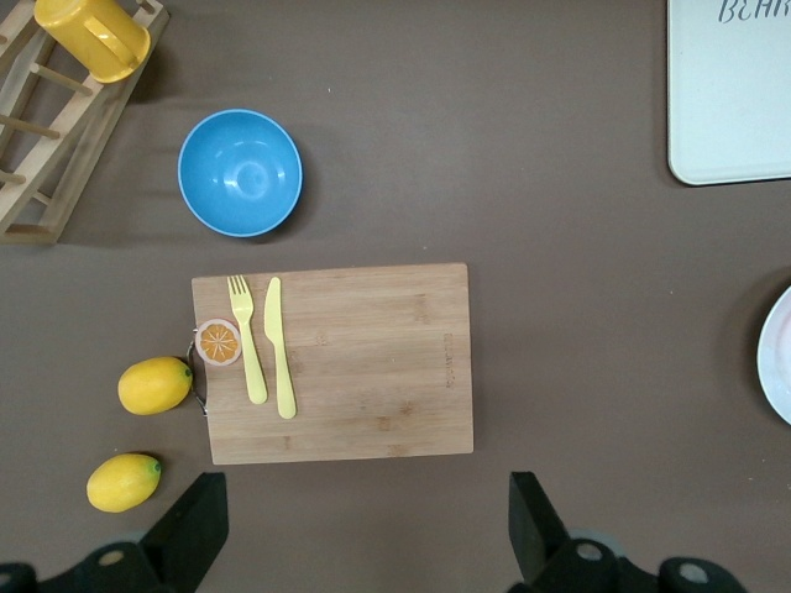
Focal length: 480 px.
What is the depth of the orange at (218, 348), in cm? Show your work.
Physical size ≈ 5.5 cm
Opposite edges: (218, 319), (218, 365)
Apparent size = 365 − 319 = 46 px
Distance from the camera = focal length × physical size / apparent size = 480 × 5.5 / 46 = 57.4 cm
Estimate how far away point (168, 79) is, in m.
0.550
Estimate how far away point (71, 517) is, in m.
0.614
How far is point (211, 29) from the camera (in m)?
0.544
